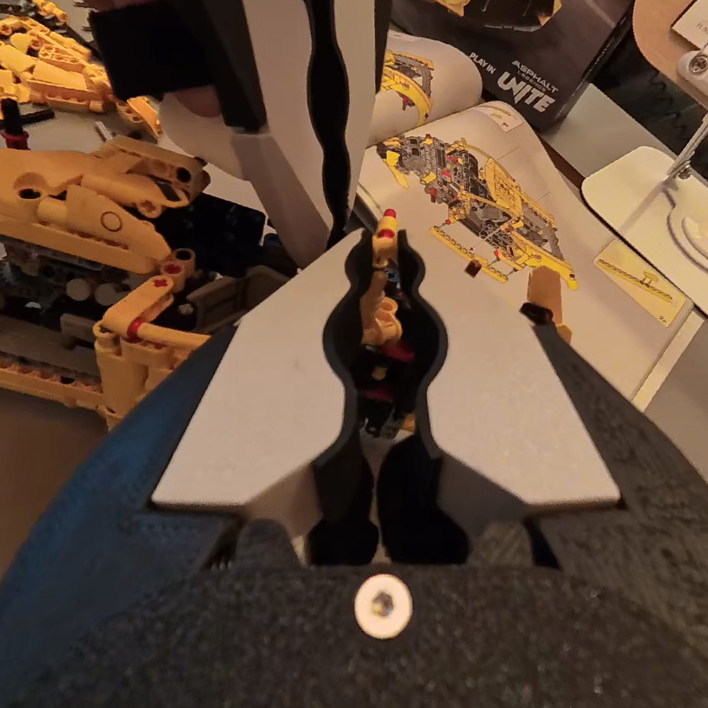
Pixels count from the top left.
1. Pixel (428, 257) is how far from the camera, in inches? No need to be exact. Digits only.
4
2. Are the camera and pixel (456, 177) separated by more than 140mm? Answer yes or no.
yes
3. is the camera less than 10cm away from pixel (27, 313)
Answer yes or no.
no
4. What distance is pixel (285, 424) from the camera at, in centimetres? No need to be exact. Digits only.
8
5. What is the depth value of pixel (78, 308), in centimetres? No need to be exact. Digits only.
17
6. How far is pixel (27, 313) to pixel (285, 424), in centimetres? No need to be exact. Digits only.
16
